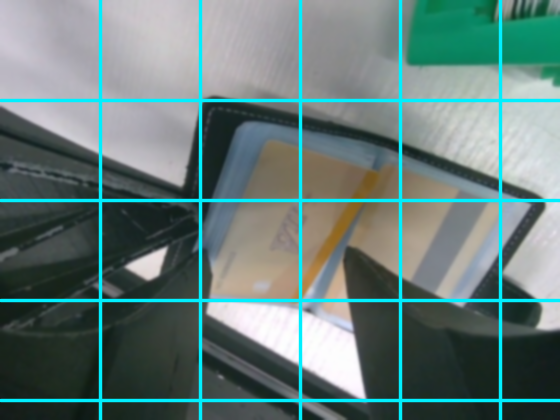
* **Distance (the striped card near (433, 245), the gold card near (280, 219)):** 7.9 centimetres
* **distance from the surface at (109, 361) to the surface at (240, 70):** 14.4 centimetres
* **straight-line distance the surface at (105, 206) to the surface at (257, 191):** 5.6 centimetres
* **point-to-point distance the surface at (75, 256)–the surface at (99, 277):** 1.1 centimetres
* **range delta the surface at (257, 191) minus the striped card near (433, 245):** -2.8 centimetres
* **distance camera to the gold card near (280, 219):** 15.2 centimetres
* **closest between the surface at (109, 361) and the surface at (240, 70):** the surface at (109, 361)
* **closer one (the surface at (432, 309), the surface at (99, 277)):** the surface at (432, 309)
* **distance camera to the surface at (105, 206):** 11.2 centimetres
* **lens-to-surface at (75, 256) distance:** 11.6 centimetres
